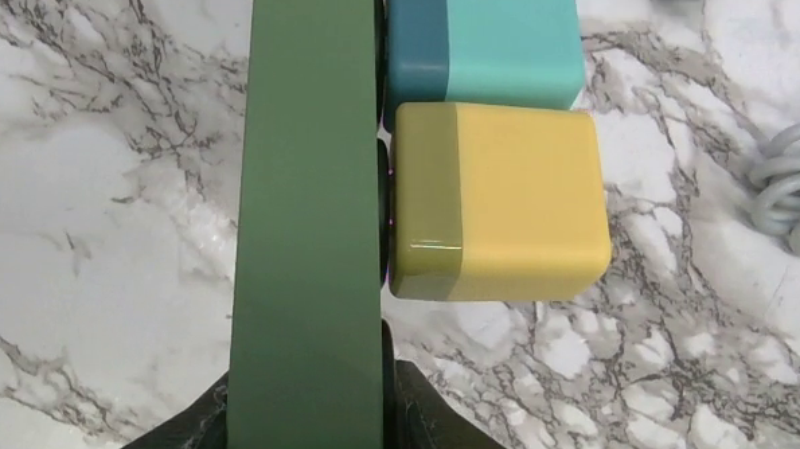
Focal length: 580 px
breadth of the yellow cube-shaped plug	4.4 cm
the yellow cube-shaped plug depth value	11.7 cm
